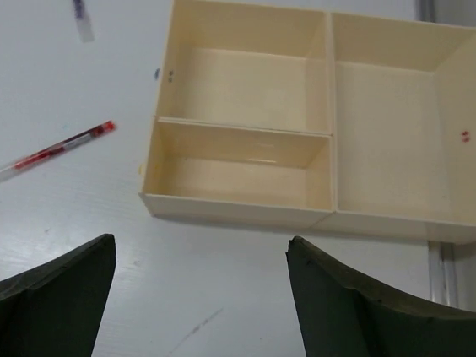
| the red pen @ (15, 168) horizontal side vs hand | left |
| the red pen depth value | 35.3 cm |
